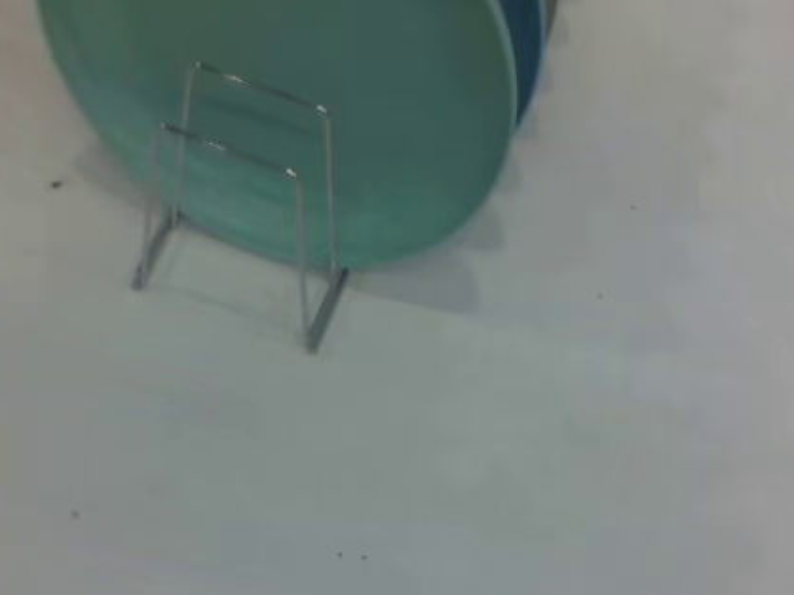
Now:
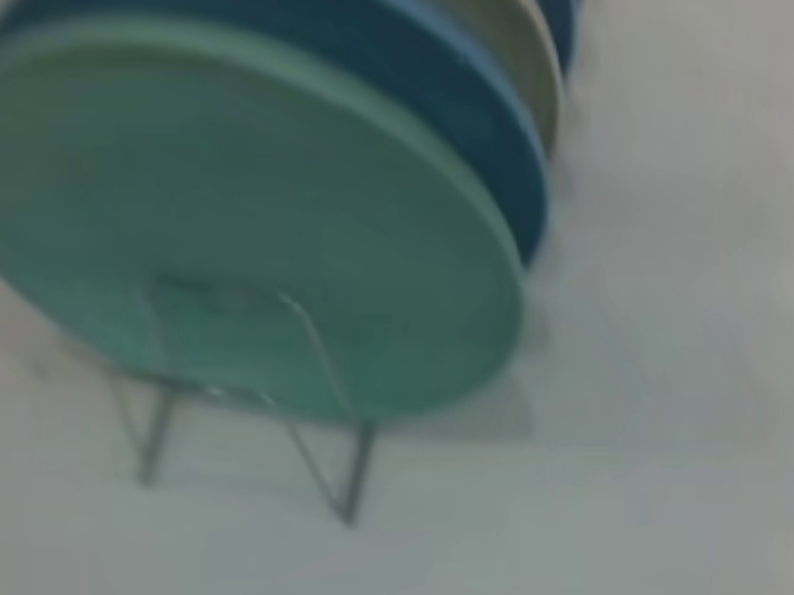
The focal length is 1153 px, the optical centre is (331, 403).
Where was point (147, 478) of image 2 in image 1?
[139, 284]
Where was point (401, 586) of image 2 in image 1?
[351, 403]
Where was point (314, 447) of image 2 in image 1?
[291, 285]
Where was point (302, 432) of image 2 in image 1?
[283, 272]
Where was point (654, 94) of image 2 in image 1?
[615, 77]
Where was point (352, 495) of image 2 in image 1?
[320, 327]
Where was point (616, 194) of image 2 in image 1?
[573, 145]
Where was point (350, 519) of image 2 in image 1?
[313, 349]
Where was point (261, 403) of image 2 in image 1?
[250, 243]
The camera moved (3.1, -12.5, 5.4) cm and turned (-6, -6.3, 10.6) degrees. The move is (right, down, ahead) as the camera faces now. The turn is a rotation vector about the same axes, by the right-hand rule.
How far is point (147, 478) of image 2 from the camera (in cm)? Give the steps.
Same point in image 1: (139, 284)
Lens distortion: small
With the camera's turn undone = (139, 284) rotated by (6, 6.3, -10.6) degrees = (235, 189)
Parallax in y = 189 - 478 = -289 px
Pixels from centre = 189 - 403 = -214 px
Depth = (focal length × move down - pixels from centre × move ahead) / parallax = (1153 × (-12.5) - (-214) × 5.4) / (-289) = (-14412.5 - (-1155.6)) / (-289) = -13256.9 / (-289) = 45.9 cm
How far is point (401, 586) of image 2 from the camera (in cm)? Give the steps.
Same point in image 1: (351, 403)
Lens distortion: small
With the camera's turn undone = (351, 403) rotated by (6, 6.3, -10.6) degrees = (467, 266)
Parallax in y = 266 - 586 = -320 px
Pixels from centre = 266 - 403 = -137 px
Depth = (focal length × move down - pixels from centre × move ahead) / parallax = (1153 × (-12.5) - (-137) × 5.4) / (-320) = (-14412.5 - (-739.8)) / (-320) = -13672.7 / (-320) = 42.7 cm
